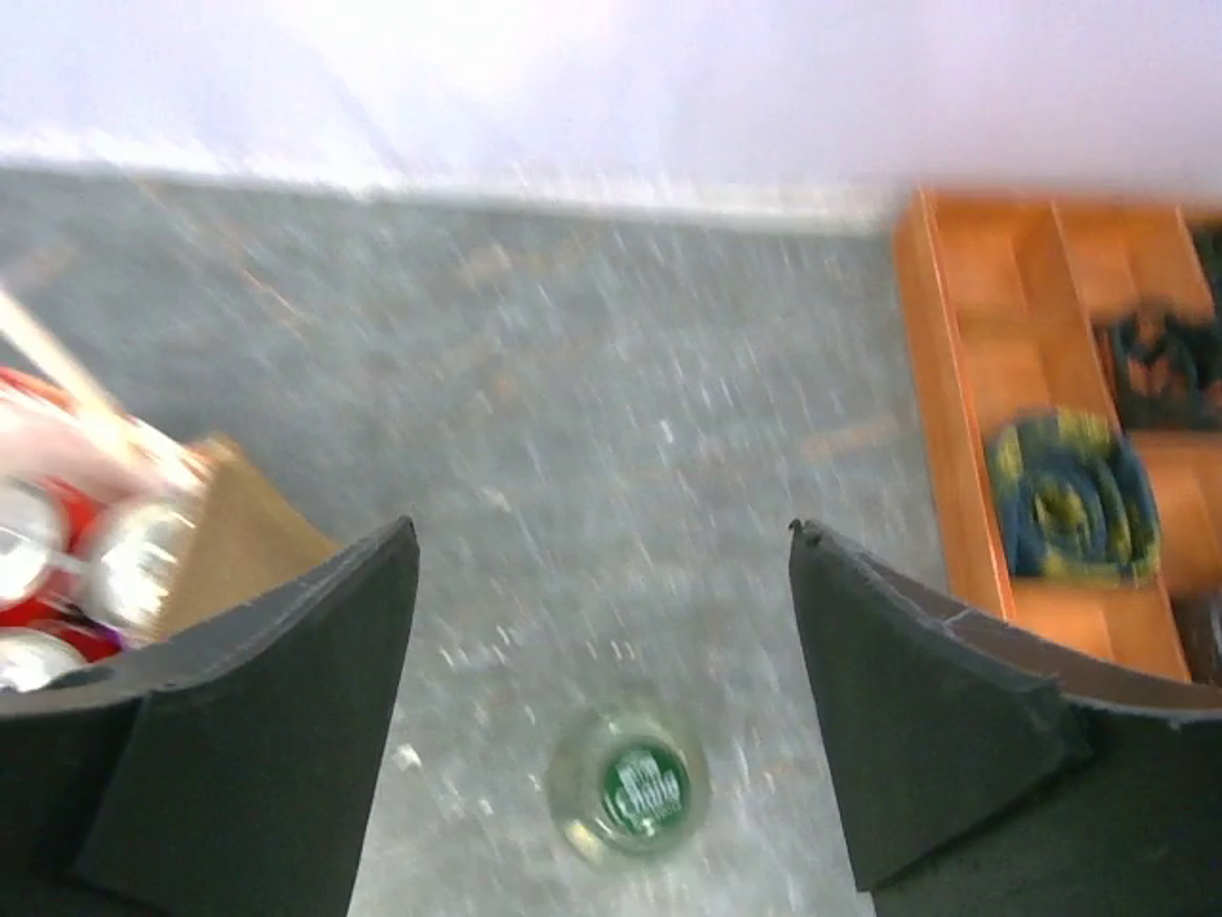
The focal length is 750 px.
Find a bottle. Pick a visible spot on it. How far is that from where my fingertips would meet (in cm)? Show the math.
Where the fingertips would meet: at (601, 545), depth ≈ 14.9 cm
Bottle: at (631, 768), depth ≈ 26.0 cm
Forward = object depth − fingertip depth = 26.0 − 14.9 = 11.1 cm
Right of the fingertips ≈ 0.9 cm
Down from the fingertips ≈ 9.1 cm
Distance = √(forward² + right² + down²) = √(11.1² + 0.9² + 9.1²) = 14.4 cm
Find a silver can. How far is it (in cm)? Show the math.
Location: (138, 539)
Edges: (107, 627), (151, 499)
Size in pixels = √((151 − 107)² + (627 − 499)²) = 135 px
Actual size ≈ 5.1 cm
Depth = focal length × actual size / size in pixels = 750 × 5.1 / 135 = 28.3 cm
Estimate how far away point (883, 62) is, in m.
0.413
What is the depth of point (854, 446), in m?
0.453
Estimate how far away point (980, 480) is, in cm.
39.6
